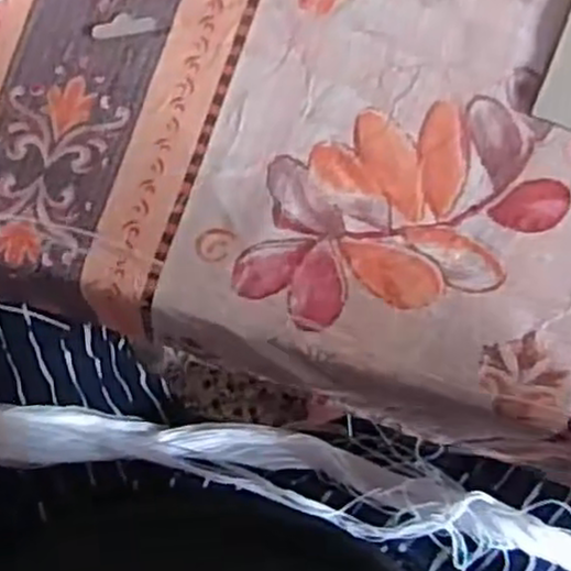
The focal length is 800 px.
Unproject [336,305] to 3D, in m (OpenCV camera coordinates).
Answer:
(0.021, 0.009, 0.353)

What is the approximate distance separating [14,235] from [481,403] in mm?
215

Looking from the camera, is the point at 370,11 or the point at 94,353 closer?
the point at 370,11

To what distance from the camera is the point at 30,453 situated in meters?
0.477

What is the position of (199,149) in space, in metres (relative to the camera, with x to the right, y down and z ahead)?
(-0.039, -0.059, 0.358)

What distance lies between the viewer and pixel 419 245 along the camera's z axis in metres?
0.360

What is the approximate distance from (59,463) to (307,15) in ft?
0.968

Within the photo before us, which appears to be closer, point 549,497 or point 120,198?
point 120,198

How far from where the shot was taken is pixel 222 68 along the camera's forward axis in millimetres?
364

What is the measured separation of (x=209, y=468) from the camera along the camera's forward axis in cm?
49.0

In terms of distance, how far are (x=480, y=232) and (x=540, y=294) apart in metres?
0.037

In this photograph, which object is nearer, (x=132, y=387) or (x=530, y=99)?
(x=530, y=99)

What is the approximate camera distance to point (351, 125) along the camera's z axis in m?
0.365

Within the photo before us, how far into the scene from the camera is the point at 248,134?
361 millimetres

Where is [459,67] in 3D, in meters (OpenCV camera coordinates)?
(0.073, -0.093, 0.374)

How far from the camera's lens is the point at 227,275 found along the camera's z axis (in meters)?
0.349

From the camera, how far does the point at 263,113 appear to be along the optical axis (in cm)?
36.3

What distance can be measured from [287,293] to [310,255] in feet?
0.063

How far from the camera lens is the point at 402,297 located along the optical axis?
35.6 cm

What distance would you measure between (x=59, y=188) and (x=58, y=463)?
0.686 ft

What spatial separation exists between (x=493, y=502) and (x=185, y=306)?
0.280 m
